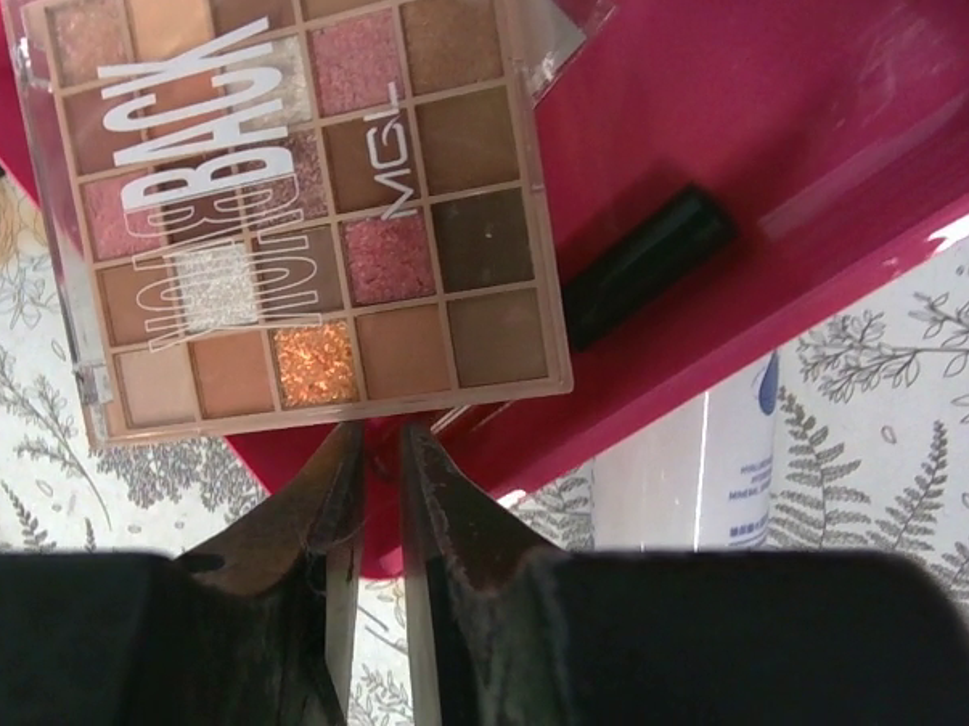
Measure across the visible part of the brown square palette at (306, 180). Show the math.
True span ≈ 10.5 cm
Opposite edges: (45, 211), (536, 153)
Span in the image = sqrt((536 - 45)^2 + (211 - 153)^2) = 494 px
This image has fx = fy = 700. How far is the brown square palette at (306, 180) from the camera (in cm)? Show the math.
Distance from the camera = focal length * true span / span in the image = 700 * 10.5 / 494 = 14.9 cm
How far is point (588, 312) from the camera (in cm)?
14.2
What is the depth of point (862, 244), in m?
0.102
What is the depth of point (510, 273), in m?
0.133
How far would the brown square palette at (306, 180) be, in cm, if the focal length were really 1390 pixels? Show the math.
Distance from the camera = focal length * true span / span in the image = 1390 * 10.5 / 494 = 29.5 cm
